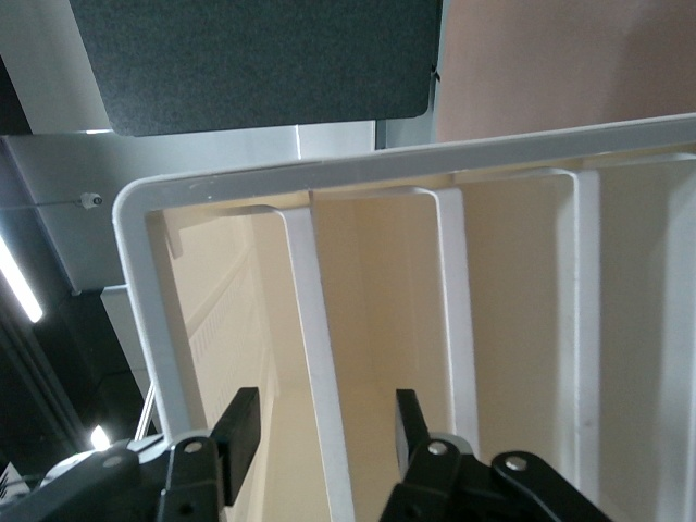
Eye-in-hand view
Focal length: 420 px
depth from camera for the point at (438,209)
0.187 metres
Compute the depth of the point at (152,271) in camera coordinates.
0.169 metres
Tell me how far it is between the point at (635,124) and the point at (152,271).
0.216 metres
